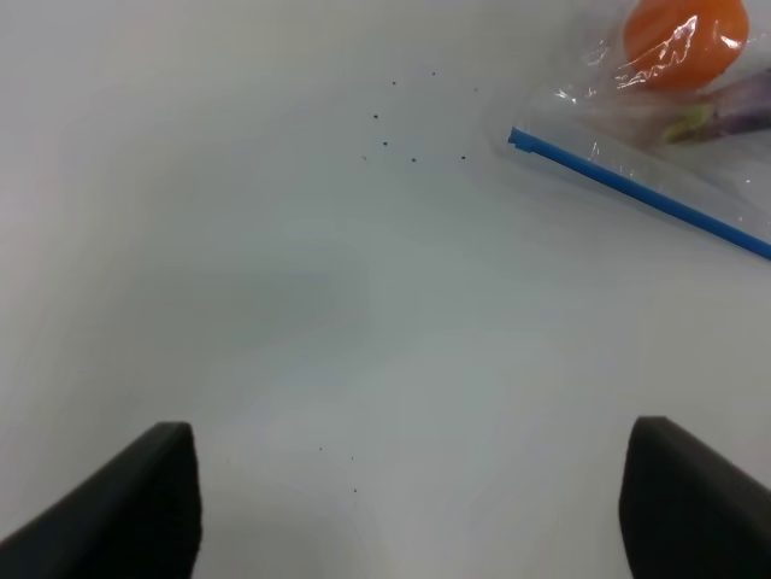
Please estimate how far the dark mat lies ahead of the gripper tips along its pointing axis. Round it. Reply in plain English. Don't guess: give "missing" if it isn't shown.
missing
